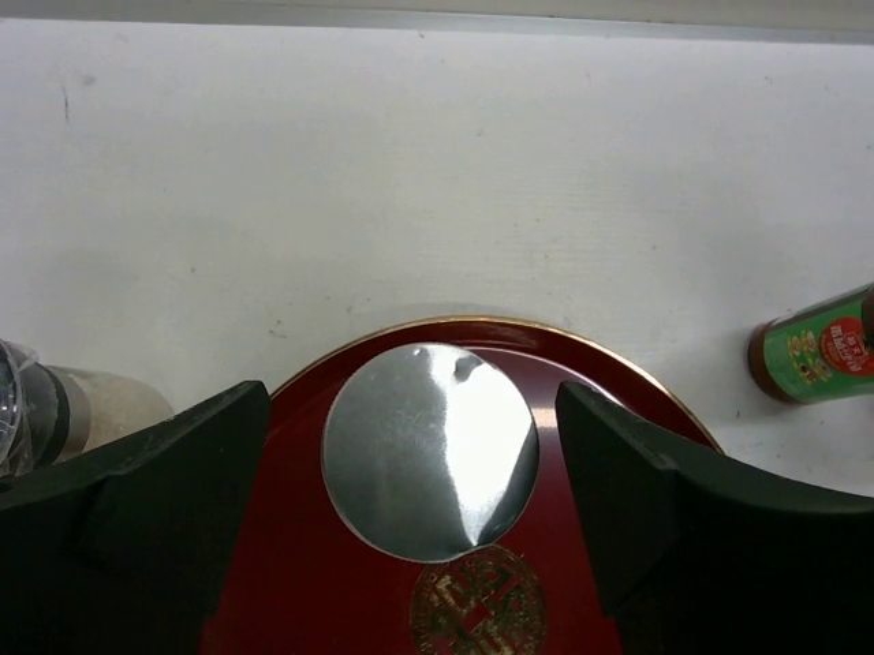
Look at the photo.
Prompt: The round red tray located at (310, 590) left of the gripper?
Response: yes

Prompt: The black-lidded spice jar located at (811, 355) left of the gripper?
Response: no

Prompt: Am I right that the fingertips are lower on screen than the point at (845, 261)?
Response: Yes.

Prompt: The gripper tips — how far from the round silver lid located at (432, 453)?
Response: Estimated at 19 millimetres.

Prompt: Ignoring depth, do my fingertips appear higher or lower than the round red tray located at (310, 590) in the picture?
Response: In the picture, the fingertips appear higher than the round red tray located at (310, 590).

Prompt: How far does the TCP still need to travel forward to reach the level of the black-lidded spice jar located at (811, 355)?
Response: I'd say 83 millimetres.

